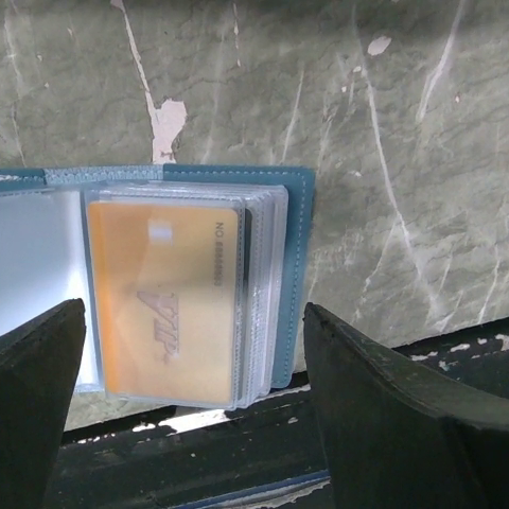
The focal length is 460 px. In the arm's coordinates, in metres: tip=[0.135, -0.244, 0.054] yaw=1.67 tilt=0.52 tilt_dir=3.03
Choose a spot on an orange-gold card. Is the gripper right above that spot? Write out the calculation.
Orange-gold card: pixel (164, 246)
Spot straight below the gripper: (188, 282)
Gap right in the picture ≈ -0.008 m
Gap up in the picture ≈ 0.014 m
Picture right, in the arm's axes = (cos(yaw), sin(yaw)) = (cos(1.67), sin(1.67)) = (-0.099, 0.995)
Picture up, in the arm's axes = (-sin(yaw), cos(yaw)) = (-0.995, -0.099)
Move = gap right × picture right + gap up × picture up = -0.008 × (-0.099, 0.995) + 0.014 × (-0.995, -0.099) = (-0.013, -0.009) m
Target = tip + move = (0.135, -0.244) + (-0.013, -0.009) = (0.122, -0.253) m
Distance to move = √((-0.013)² + (-0.009)²) = 0.016 m
Lined up (within 0.02 m)? 0.016 < 0.02, so yes
